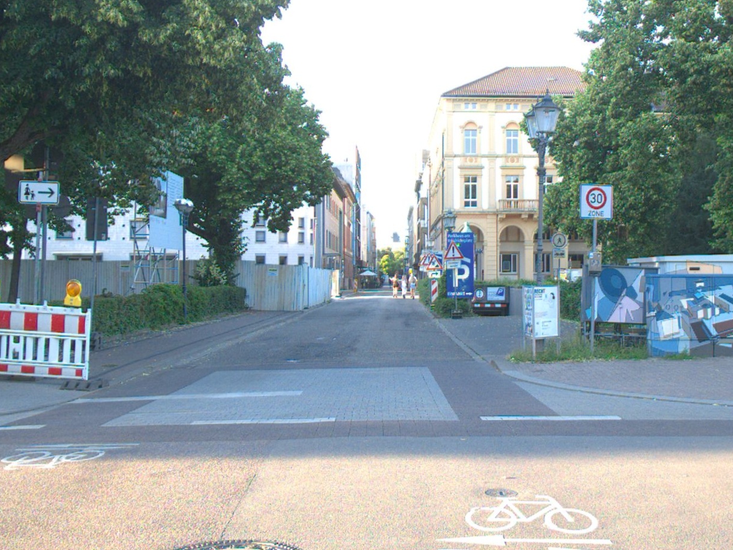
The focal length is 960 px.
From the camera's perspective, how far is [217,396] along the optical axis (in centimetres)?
1266

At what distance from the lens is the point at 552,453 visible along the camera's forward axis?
7.94 meters

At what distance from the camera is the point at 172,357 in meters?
19.0

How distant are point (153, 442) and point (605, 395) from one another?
585cm

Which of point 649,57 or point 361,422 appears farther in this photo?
point 649,57

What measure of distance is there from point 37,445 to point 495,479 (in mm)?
4398

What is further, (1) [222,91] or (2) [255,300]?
(2) [255,300]

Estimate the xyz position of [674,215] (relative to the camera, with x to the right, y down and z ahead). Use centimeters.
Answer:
(1796, -331, 5535)

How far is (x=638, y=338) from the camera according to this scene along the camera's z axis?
56.5 feet

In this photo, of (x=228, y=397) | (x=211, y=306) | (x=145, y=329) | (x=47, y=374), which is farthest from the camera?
(x=211, y=306)

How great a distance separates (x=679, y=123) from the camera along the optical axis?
31806 millimetres

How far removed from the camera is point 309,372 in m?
16.0

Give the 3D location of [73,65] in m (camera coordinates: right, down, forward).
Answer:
(-4.71, -3.22, 15.82)

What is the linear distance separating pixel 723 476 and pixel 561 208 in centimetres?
4590

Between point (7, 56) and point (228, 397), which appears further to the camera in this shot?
point (7, 56)

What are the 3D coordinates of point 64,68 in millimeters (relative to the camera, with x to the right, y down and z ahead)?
(-4909, -3207, 16018)

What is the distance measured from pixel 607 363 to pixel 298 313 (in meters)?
27.5

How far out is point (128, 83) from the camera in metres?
16.9

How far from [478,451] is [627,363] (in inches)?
325

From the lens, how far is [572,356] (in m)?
16.7

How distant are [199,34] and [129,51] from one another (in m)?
2.07

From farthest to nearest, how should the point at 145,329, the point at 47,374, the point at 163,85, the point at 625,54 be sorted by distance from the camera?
the point at 625,54 > the point at 145,329 > the point at 163,85 > the point at 47,374

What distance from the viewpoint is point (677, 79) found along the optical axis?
1073 inches
